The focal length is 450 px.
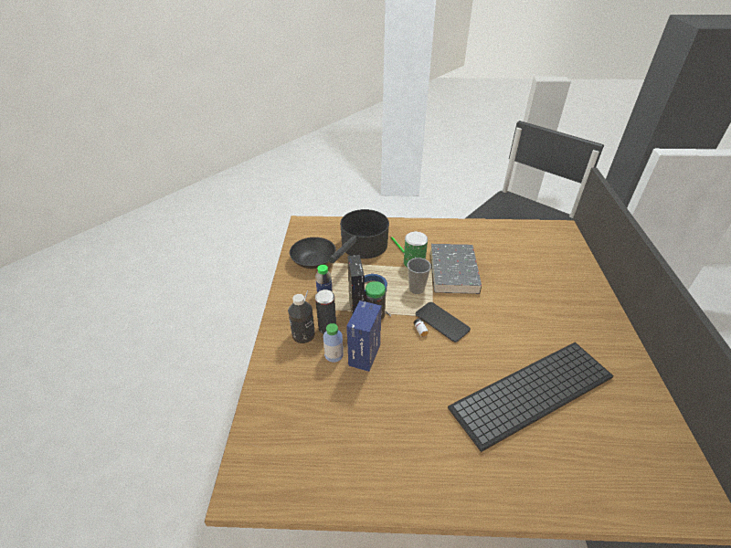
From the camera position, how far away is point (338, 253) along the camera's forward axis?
54.59 inches

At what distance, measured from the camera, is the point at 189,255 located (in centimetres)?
279.0

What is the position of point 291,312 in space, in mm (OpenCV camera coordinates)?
(-198, 104, 1206)

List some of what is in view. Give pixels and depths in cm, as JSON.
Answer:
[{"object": "book", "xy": [455, 268], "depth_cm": 145.6}, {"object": "can", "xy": [325, 310], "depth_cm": 122.1}, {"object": "bowl", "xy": [312, 252], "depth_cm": 157.2}]

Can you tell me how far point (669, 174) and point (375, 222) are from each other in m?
1.289

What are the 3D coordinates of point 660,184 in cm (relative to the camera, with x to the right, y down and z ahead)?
(125.9, -38.5, 191.7)

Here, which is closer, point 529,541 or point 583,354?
point 583,354

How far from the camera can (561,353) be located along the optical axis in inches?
47.90

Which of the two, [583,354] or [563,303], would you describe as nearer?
[583,354]

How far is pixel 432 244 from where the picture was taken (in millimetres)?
1555

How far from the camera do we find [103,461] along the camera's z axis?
1.797 meters

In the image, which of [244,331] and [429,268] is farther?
[244,331]

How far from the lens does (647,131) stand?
2.206 meters

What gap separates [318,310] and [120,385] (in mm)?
1366

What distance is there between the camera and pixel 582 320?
1.333m

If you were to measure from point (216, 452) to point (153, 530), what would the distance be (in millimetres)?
328

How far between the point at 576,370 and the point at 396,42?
86.49 inches

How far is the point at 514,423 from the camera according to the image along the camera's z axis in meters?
1.061
